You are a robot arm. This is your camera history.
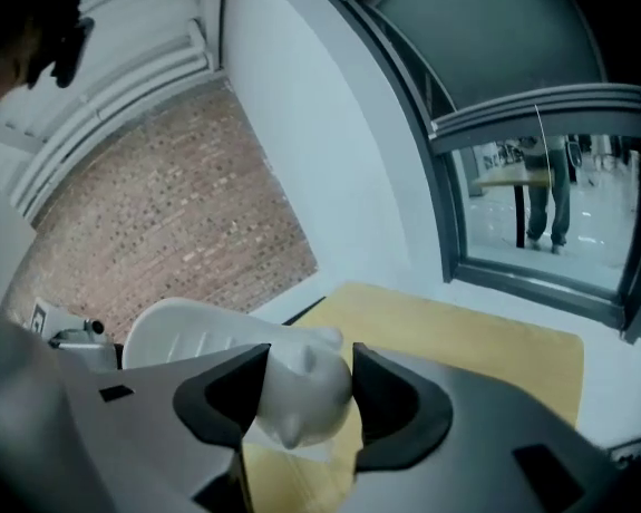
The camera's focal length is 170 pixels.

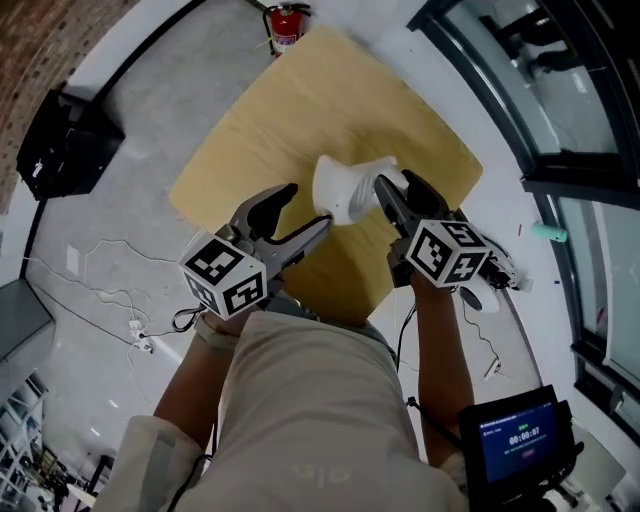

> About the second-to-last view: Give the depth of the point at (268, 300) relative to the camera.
It's 1.57 m away.
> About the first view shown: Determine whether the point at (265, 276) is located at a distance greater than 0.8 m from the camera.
yes
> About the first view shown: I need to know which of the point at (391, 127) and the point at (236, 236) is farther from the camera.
Probably the point at (236, 236).
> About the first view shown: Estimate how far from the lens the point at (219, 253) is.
Depth: 1.33 m.
